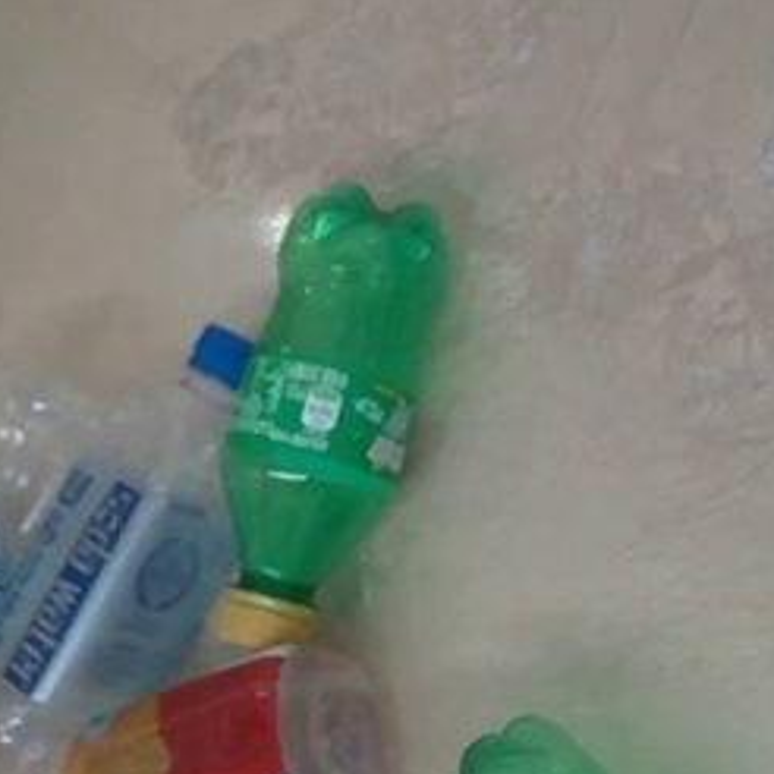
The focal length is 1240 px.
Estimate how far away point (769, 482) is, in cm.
38.6
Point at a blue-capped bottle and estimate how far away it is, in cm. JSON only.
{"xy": [99, 630], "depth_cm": 41.8}
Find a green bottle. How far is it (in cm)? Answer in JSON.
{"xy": [328, 394], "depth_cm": 40.8}
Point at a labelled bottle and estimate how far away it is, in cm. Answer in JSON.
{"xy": [253, 759], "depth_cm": 36.3}
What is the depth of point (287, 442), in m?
0.40
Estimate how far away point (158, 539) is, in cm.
42.8
